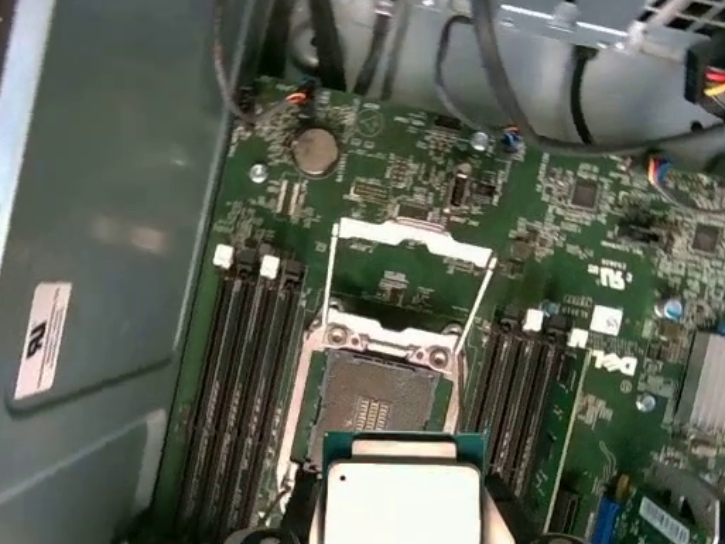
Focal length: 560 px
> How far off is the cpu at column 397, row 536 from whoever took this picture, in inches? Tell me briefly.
I'd estimate 5.7 inches.
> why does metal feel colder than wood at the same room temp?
Metal conducts heat away from your skin faster than wood does.
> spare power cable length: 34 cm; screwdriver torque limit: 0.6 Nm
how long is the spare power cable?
34 cm
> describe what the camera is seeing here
A gripper holds a processor over a green motherboard inside a computer case, with the socket frame lifted and the memory slots empty.
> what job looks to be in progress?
installing or removing a CPU
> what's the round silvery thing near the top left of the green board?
a coin cell battery
